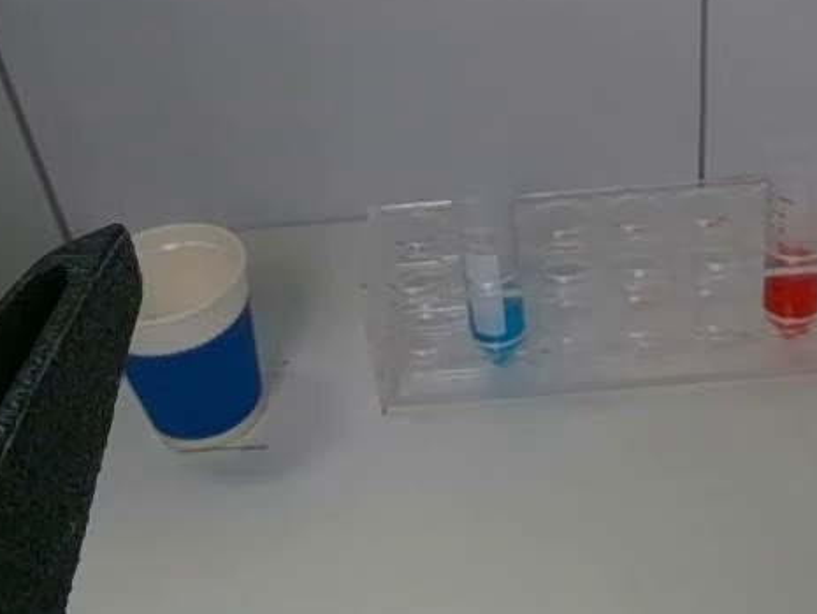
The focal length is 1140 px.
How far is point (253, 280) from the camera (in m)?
0.671
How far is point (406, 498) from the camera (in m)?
0.519
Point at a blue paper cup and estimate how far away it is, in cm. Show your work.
Position in the image: (192, 365)
Endpoints: (175, 224), (202, 446)
Size in pixels = sqrt((202 - 175)^2 + (446 - 224)^2) = 224 px
Real size: about 10.9 cm
Distance from the camera = focal length * real size / size in pixels = 1140 * 10.9 / 224 = 55.5 cm
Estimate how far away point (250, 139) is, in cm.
69.0
